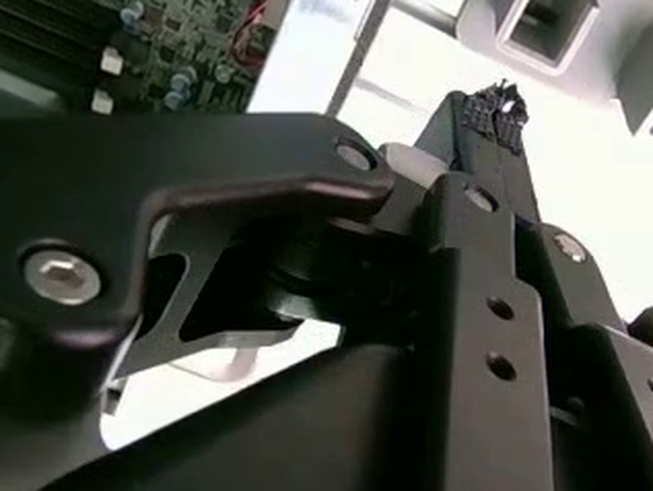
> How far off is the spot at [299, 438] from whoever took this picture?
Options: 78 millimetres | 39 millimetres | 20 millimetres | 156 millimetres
78 millimetres
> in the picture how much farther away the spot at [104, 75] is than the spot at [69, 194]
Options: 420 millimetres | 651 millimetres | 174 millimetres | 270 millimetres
270 millimetres
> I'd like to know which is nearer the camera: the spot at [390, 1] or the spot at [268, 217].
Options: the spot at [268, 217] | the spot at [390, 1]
the spot at [268, 217]
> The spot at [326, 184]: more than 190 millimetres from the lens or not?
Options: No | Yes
No
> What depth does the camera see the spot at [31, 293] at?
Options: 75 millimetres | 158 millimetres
75 millimetres
